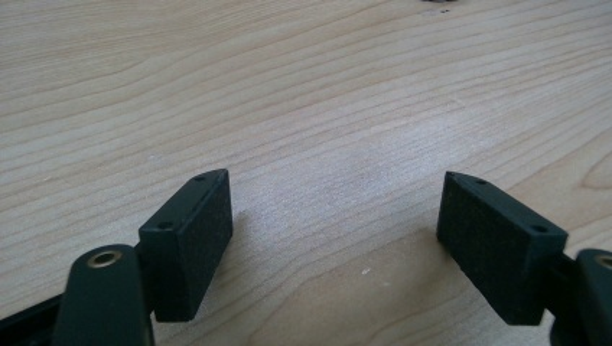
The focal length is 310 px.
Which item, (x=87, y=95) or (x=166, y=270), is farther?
(x=87, y=95)

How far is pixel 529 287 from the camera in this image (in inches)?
2.92

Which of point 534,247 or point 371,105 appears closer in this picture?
point 534,247

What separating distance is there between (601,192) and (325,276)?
0.12 metres

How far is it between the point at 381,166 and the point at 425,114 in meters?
0.03

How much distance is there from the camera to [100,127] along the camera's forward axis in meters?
0.13

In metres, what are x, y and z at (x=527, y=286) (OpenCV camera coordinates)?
(0.053, 0.027, 0.074)

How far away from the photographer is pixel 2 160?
11.7cm

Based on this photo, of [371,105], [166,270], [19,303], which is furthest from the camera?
[371,105]

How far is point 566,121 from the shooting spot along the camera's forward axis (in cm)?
13.7

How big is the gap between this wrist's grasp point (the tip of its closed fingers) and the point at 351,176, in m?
0.01

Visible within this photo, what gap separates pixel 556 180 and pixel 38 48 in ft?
0.78

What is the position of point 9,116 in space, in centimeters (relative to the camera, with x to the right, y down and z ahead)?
(-11.6, -2.2, 12.2)

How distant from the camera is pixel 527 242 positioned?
71 mm

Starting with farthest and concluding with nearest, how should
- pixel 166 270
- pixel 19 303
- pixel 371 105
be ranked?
pixel 371 105 > pixel 19 303 > pixel 166 270

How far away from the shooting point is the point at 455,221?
0.346 ft

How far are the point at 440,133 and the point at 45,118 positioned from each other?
163 mm

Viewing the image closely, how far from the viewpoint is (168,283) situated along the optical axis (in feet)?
0.22

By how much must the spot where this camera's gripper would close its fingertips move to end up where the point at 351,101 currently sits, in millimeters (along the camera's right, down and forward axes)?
(10, -39, 24)

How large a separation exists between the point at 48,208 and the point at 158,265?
80mm

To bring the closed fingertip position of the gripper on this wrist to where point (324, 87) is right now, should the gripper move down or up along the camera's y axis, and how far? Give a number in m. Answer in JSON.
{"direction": "up", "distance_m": 0.046}

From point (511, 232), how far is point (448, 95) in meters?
0.08

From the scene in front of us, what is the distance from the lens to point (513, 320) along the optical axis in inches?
3.09

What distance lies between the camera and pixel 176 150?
12.9 cm

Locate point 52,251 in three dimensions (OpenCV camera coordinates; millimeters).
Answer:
(-87, 27, 106)

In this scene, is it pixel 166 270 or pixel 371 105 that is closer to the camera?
pixel 166 270

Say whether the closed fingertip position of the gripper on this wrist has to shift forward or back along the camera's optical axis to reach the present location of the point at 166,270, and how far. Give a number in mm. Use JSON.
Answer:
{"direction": "back", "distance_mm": 48}
